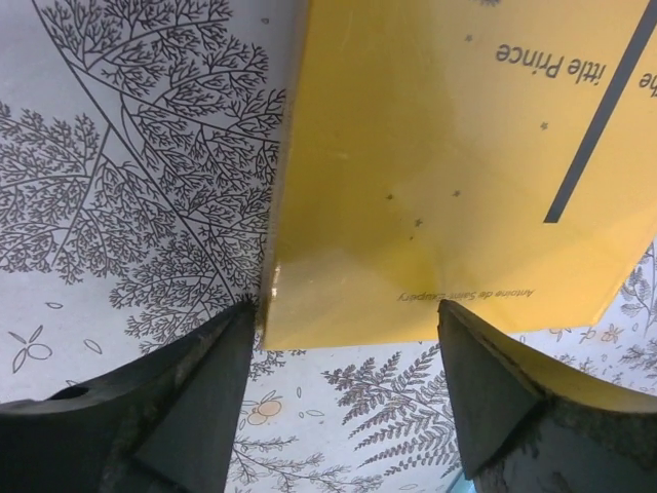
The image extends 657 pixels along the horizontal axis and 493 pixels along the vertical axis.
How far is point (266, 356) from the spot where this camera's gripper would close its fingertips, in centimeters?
4.0

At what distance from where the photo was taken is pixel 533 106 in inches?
4.65

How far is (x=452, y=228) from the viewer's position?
135 mm

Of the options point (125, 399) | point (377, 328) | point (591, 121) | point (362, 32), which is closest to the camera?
point (125, 399)

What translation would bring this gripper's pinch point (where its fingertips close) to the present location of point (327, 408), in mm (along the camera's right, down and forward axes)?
(-6, 51, 46)

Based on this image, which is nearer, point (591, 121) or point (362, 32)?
point (362, 32)

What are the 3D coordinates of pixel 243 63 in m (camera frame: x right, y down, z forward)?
(-0.020, -0.044, 0.109)

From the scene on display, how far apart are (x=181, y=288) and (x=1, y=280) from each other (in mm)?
47

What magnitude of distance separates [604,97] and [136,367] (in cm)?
13.8

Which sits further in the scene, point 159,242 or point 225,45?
point 159,242

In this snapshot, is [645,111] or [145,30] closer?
[145,30]

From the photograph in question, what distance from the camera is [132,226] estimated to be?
0.411 feet

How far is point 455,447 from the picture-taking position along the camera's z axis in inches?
9.78

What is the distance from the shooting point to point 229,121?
0.116 meters

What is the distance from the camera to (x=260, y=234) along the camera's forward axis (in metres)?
0.137

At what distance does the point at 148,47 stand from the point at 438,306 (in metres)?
0.116

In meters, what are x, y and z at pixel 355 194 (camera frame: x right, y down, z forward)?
(0.008, -0.014, 0.121)

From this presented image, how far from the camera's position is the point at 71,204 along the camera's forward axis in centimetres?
11.8

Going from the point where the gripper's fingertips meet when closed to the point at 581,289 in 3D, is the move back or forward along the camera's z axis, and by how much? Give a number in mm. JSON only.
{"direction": "forward", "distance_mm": 21}

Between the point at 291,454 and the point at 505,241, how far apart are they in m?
0.140

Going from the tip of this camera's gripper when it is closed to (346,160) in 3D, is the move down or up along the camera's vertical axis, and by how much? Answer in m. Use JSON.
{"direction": "up", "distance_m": 0.042}

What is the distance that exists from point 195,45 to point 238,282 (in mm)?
71

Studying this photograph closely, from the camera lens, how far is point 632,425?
0.145ft

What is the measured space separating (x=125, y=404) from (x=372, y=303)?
0.302 feet

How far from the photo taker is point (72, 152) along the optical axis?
11.0cm

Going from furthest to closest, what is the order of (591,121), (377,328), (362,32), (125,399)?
(377,328)
(591,121)
(362,32)
(125,399)

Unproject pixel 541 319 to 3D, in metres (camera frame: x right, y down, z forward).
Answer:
(0.086, 0.030, 0.175)
